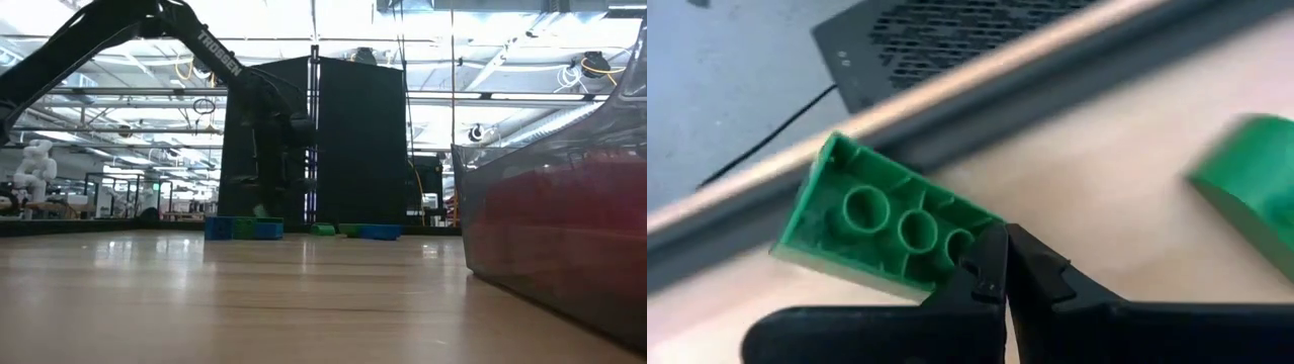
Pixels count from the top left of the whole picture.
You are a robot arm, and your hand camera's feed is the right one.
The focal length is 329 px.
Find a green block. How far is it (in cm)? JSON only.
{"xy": [881, 224], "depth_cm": 9.1}
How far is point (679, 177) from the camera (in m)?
1.060
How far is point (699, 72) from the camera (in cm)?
104.9
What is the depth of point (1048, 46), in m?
0.107
